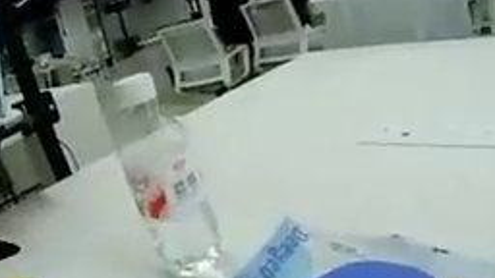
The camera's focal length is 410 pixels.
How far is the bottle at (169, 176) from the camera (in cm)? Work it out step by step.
Actual size ≈ 5.4 cm
Edge pixels: (132, 190), (196, 167)
Apparent size = √((196 - 132)² + (190 - 167)²) = 68 px
Distance = focal length · actual size / apparent size = 410 · 5.4 / 68 = 32.6 cm
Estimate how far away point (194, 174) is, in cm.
32.8
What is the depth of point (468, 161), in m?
0.384
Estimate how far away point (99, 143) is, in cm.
213.6
